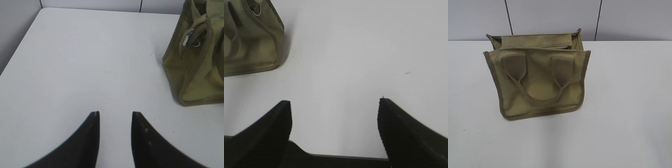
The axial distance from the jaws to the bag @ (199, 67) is 23.1 centimeters.
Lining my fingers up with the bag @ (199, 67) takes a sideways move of 17.1 centimeters to the right.
